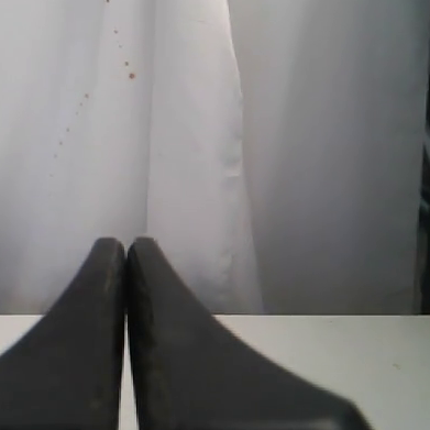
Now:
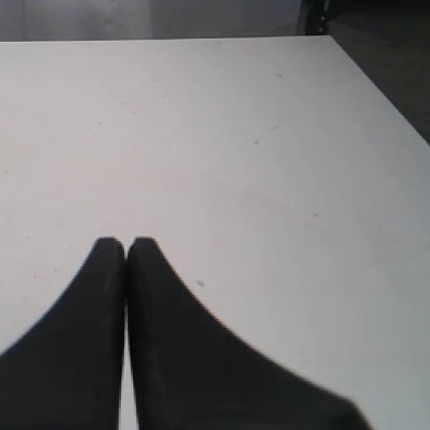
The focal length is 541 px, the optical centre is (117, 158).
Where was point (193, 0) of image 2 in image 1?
[301, 266]
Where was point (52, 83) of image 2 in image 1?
hidden
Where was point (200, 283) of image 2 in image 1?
out of view
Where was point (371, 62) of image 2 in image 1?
out of view
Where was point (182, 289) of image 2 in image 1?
on the gripper
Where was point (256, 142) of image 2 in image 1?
out of view
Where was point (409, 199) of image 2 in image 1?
out of view
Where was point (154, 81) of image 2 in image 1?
hidden
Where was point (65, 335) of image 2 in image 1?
on the gripper
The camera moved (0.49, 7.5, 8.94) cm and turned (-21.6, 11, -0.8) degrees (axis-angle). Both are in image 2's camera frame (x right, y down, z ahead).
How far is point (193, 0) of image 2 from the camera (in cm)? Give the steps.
Match in image 1: (301, 266)
Lens distortion: small
Without the rotation = (301, 266) rotated by (21.6, -11, 0.8) degrees = (189, 60)
Parallax in y = 60 − 0 = 60 px
Pixels from centre = 60 − 158 = -98 px
Depth = (focal length × move down − pixels from centre × move ahead) / parallax = (541 × 7.5 − (-98) × 8.94) / 60 = (4057.5 − (-876.12)) / 60 = 4933.62 / 60 = 82.2 cm
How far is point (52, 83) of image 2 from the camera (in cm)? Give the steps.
Match in image 1: hidden, so can't triangulate
Depth ≈ 58.0 cm
